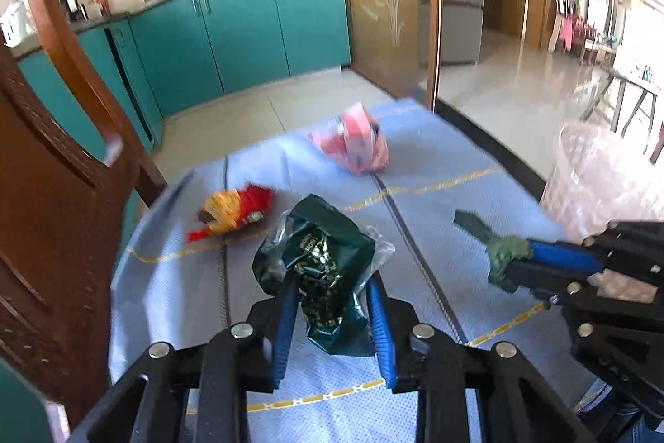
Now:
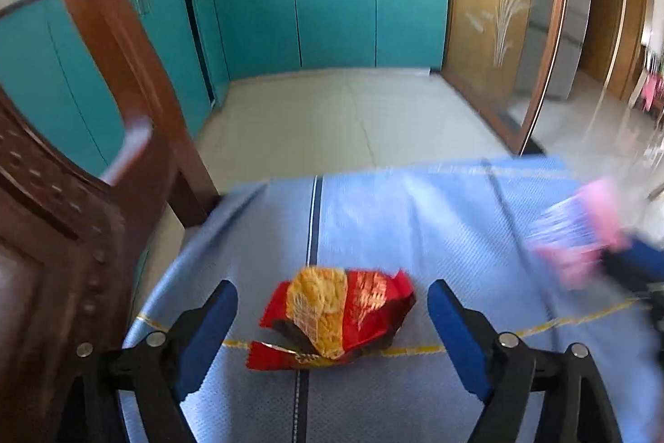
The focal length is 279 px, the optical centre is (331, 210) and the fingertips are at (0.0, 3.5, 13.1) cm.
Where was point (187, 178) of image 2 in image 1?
[145, 171]
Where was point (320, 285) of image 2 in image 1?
[223, 199]
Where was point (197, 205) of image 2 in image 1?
[154, 188]
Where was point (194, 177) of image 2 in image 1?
[150, 171]
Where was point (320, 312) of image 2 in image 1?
[224, 211]
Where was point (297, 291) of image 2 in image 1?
[211, 203]
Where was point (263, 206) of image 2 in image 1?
[194, 180]
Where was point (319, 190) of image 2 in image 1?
[226, 162]
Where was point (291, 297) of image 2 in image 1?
[207, 205]
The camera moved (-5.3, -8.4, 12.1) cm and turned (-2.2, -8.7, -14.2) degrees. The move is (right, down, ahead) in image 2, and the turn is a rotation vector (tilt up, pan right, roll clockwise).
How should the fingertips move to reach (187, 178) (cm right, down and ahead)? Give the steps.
In image 1: (145, 171)
Lens distortion: too large to triangulate
Depth ≈ 18.2 cm
Right of the camera ≈ -10.5 cm
Down from the camera ≈ -2.3 cm
Offset = (right, down, depth) − fingertips = (-10.5, -2.3, 18.2) − (0.0, 3.5, 13.1) = (-10.5, -5.8, 5.1) cm
If I closed now, would that point be between the fingertips? no
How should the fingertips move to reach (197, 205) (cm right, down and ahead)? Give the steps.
In image 1: (154, 188)
Lens distortion: too large to triangulate
Depth ≈ 19.5 cm
Right of the camera ≈ -10.2 cm
Down from the camera ≈ -0.4 cm
Offset = (right, down, depth) − fingertips = (-10.2, -0.4, 19.5) − (0.0, 3.5, 13.1) = (-10.2, -3.9, 6.4) cm
If I closed now, would that point be between the fingertips? no
